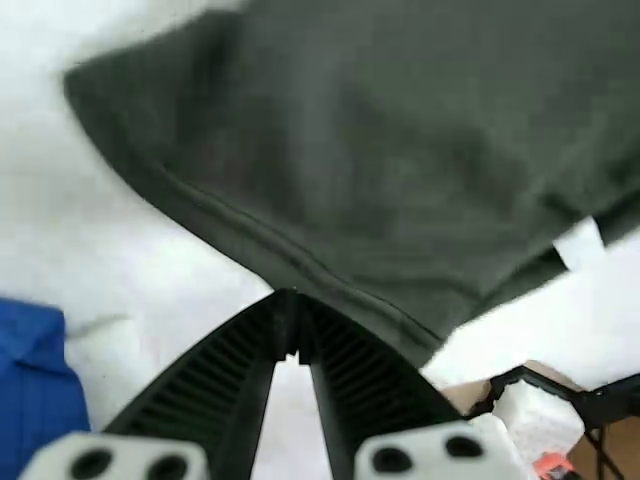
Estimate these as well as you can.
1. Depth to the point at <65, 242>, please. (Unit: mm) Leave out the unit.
155
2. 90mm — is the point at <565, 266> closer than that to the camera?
No
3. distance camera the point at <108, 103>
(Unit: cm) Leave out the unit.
12.9
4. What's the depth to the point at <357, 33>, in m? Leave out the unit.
0.127
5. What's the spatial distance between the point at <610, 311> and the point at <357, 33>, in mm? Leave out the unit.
183
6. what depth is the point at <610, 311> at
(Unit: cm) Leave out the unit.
21.8
